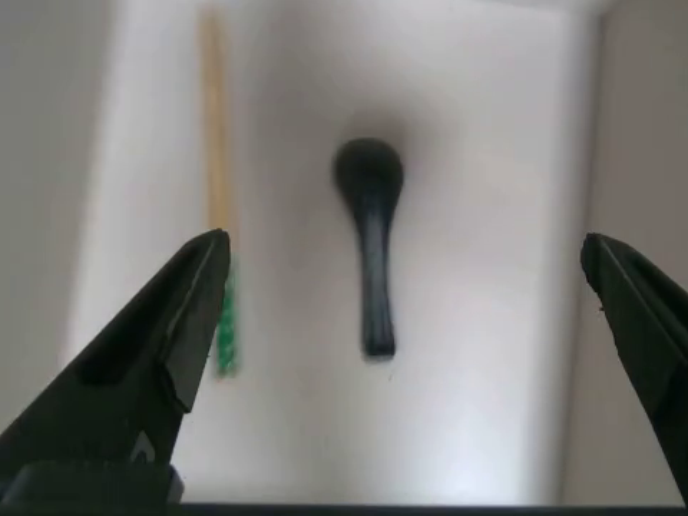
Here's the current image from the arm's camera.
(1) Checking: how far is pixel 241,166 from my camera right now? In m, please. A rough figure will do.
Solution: 0.32 meters.
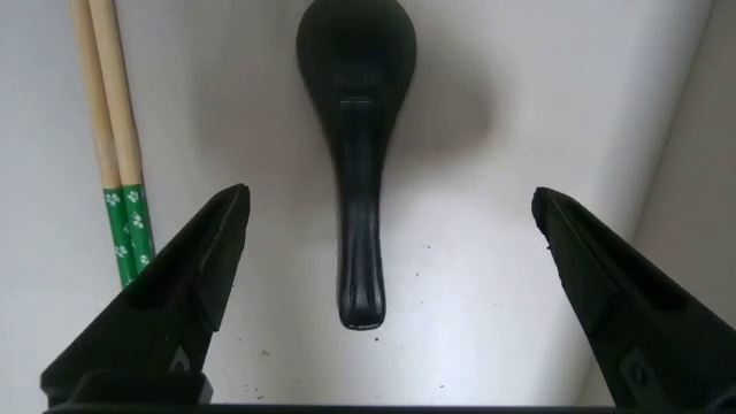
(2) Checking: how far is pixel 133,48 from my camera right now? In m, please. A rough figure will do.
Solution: 0.16 meters.
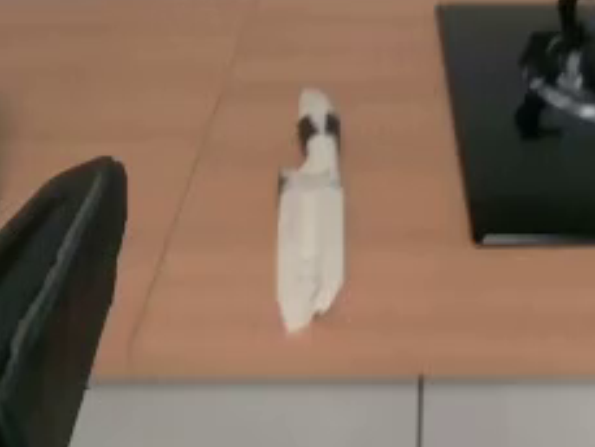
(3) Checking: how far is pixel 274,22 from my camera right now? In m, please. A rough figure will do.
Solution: 0.86 meters.
